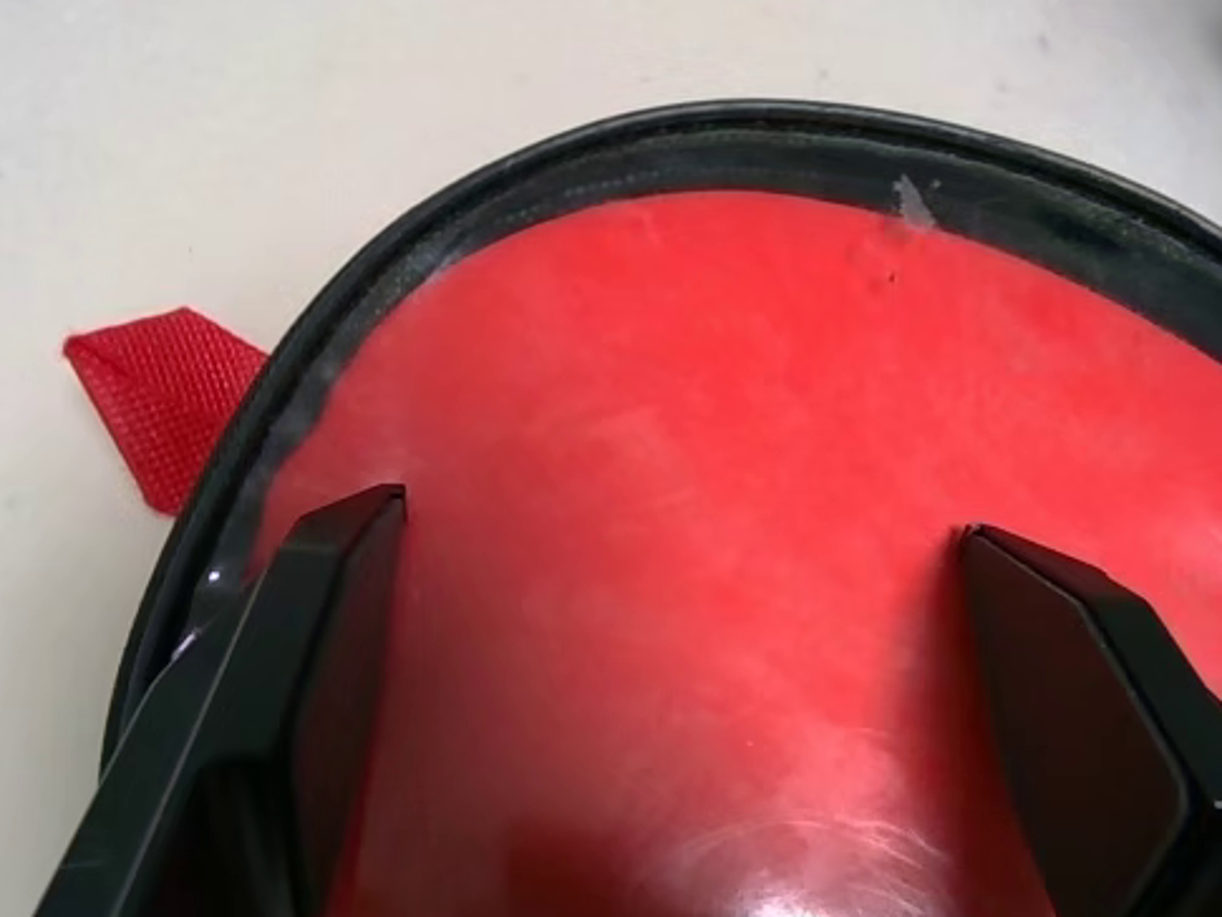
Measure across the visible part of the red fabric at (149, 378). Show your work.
Physical span ≈ 2.4 cm
Edges: (114, 441), (189, 310)
Span in the image = √((189 − 114)² + (441 − 310)²) = 151 px
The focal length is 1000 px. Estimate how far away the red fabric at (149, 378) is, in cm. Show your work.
Distance = focal length × physical span ÷ span in the image = 1000 × 2.4 ÷ 151 = 15.9 cm
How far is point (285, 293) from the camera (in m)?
0.162
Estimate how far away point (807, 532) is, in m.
0.127
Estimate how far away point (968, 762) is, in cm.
11.6
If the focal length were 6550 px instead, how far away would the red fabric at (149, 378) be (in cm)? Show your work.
Distance = focal length × physical span ÷ span in the image = 6550 × 2.4 ÷ 151 = 104.1 cm
